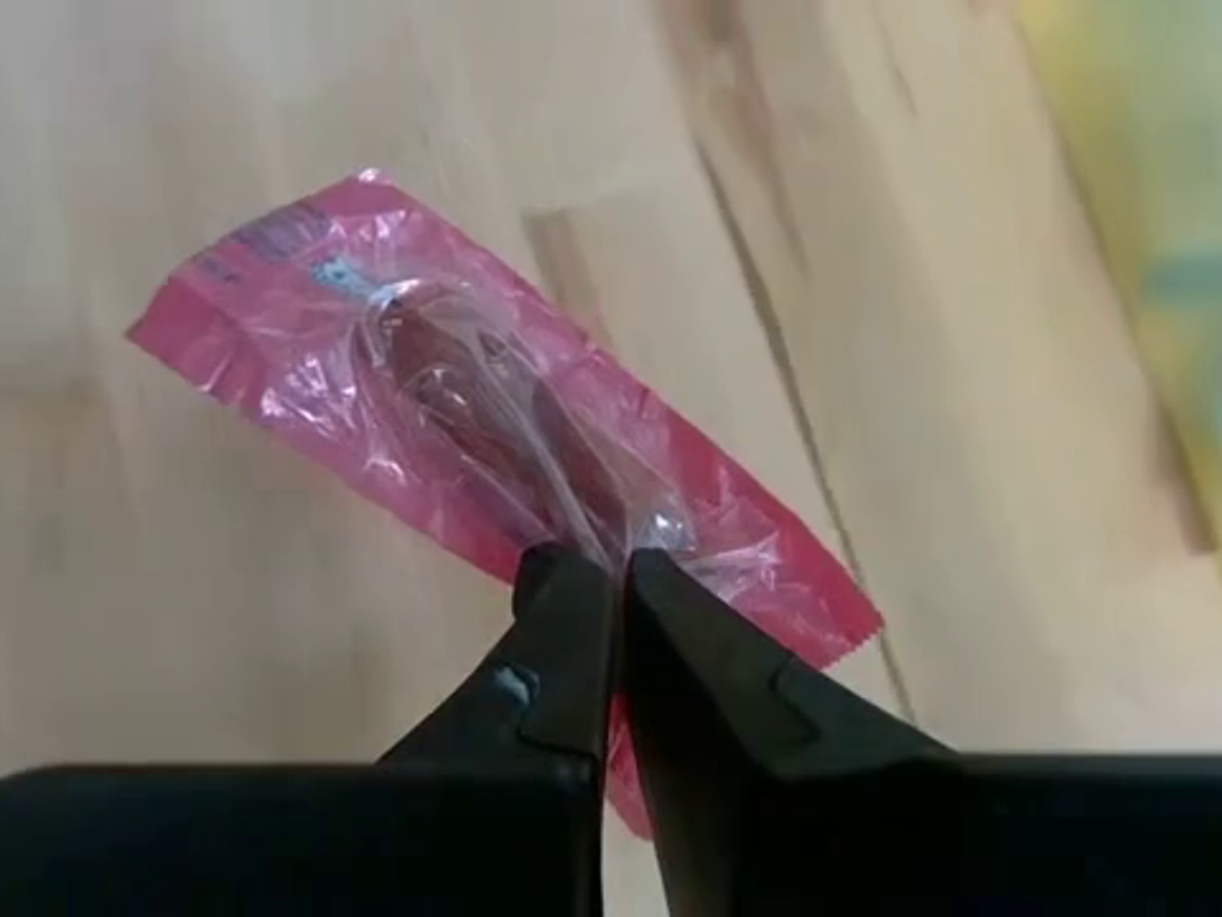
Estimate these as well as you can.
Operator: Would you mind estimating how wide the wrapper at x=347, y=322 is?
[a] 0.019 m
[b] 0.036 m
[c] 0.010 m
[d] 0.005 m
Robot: b
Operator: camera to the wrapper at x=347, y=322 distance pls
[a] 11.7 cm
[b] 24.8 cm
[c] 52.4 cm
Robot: a
